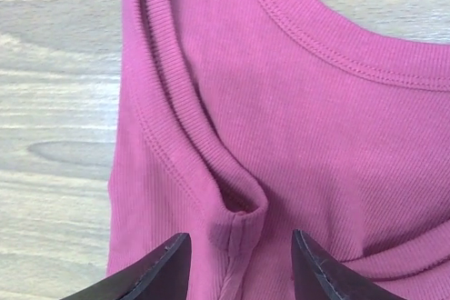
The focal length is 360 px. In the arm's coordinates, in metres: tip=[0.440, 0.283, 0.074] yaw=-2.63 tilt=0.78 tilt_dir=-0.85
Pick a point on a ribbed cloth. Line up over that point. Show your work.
Ribbed cloth: at (274, 118)
Where the gripper would land: (248, 231)
Error right in the picture ≈ 0.010 m
Error up in the picture ≈ 0.052 m
Picture right, in the arm's axes = (cos(yaw), sin(yaw)) = (cos(-2.63), sin(-2.63)) = (-0.872, -0.490)
Picture up, in the arm's axes = (-sin(yaw), cos(yaw)) = (0.490, -0.872)
Move = error right × picture right + error up × picture up = 0.010 × (-0.872, -0.490) + 0.052 × (0.490, -0.872) = (0.017, -0.050) m
New position = tip + move = (0.440, 0.283) + (0.017, -0.050) = (0.457, 0.233) m
Length of the move = √(0.017² + (-0.050)²) = 0.053 m
Lined up before moving (within 0.02 m)? 0.053 ≥ 0.02, so no
